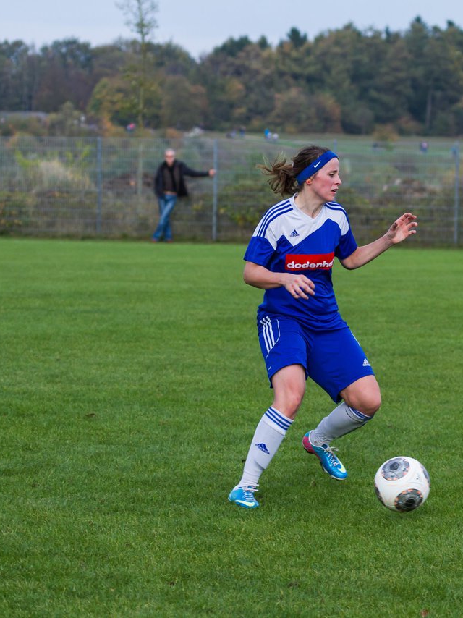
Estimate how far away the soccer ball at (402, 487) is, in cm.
973.4
